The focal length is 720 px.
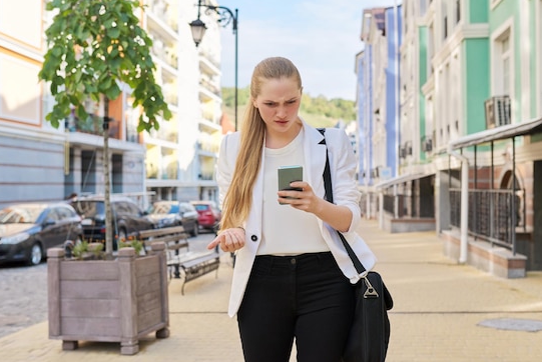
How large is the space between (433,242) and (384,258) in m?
5.93

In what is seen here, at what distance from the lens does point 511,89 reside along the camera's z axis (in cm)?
1757

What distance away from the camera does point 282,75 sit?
9.09 ft

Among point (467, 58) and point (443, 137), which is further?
point (443, 137)

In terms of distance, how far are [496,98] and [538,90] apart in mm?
3014

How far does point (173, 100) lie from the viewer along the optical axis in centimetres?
5360

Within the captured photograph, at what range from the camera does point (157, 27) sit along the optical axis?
157 ft

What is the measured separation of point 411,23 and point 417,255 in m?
17.9

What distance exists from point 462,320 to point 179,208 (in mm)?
19514

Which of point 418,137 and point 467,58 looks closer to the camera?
point 467,58

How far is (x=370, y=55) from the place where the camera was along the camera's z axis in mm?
62187

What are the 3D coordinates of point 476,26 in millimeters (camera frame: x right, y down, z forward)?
(5671, -4274, 19848)

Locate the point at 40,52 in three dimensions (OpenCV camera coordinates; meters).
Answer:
(-9.11, -5.09, 28.36)

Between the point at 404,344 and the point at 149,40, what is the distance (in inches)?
168

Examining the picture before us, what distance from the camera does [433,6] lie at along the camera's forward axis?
87.0 ft

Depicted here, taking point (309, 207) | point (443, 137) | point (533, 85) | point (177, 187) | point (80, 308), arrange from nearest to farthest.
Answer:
point (309, 207) → point (80, 308) → point (533, 85) → point (443, 137) → point (177, 187)

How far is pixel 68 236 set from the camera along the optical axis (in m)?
17.9

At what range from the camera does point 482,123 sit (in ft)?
67.2

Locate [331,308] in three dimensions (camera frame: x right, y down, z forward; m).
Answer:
(0.23, 0.49, 2.78)

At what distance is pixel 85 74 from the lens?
26.0 feet

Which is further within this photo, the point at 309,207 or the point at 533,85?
the point at 533,85

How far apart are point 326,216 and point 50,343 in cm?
560

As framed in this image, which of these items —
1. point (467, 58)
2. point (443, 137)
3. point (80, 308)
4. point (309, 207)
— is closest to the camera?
point (309, 207)
